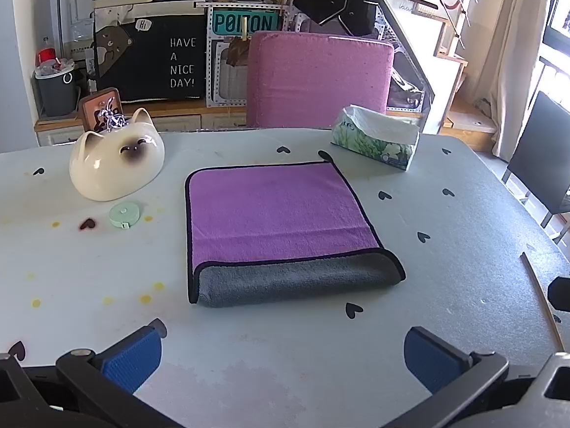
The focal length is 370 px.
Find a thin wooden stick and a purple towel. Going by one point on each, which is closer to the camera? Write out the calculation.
Thin wooden stick: at (550, 319), depth ~ 48.8 cm
Purple towel: at (273, 232), depth ~ 55.8 cm
Depths: 48.8 < 55.8
Closer to the camera: thin wooden stick
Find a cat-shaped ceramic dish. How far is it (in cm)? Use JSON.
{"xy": [111, 165], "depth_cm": 53.8}
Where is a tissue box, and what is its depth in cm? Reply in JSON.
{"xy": [378, 136], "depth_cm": 70.4}
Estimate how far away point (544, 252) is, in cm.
61.2
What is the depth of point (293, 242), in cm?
54.6
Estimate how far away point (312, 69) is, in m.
1.64
